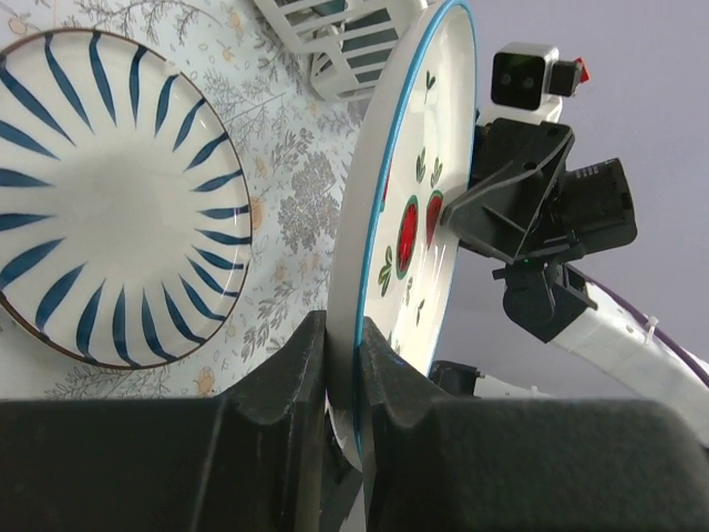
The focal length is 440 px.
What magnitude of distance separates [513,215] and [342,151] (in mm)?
334

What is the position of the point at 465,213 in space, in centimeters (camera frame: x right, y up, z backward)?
(7.0, 3.3, -25.3)

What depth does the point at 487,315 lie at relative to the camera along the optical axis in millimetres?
783

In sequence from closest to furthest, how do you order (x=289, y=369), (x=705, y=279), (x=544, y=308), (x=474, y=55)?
1. (x=289, y=369)
2. (x=474, y=55)
3. (x=544, y=308)
4. (x=705, y=279)

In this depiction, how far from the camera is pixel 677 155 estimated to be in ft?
1.855

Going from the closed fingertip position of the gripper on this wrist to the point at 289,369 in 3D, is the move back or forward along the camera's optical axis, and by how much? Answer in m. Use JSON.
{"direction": "back", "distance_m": 0.056}

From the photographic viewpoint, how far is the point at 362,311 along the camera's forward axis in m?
0.114

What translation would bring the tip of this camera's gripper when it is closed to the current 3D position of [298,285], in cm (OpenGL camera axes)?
(-4.9, 0.2, -31.1)

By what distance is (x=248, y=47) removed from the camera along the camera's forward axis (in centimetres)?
40.7

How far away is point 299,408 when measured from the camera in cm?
7.0

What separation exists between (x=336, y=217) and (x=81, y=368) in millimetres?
359

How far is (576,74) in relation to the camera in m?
0.308

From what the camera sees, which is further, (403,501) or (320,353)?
(320,353)

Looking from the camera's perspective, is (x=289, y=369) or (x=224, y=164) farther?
(x=224, y=164)

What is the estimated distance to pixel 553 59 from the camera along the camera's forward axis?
0.308 m

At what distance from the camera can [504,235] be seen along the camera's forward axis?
292 mm

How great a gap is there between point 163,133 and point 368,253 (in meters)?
0.244

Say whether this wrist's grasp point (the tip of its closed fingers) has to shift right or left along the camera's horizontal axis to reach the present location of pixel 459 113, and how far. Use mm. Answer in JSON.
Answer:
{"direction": "right", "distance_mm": 62}

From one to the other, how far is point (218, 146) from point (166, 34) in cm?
8.6

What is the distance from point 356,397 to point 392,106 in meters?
0.079

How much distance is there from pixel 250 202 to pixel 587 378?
0.665 m

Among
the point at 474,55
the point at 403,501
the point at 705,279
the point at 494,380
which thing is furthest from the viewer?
the point at 705,279

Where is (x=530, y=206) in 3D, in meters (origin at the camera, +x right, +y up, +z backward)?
(0.125, 0.043, -0.293)

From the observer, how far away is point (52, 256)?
22.4 centimetres

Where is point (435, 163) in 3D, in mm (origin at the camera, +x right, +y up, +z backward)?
(48, 56, -230)

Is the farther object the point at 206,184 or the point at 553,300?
the point at 553,300

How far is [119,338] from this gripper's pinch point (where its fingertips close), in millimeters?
170
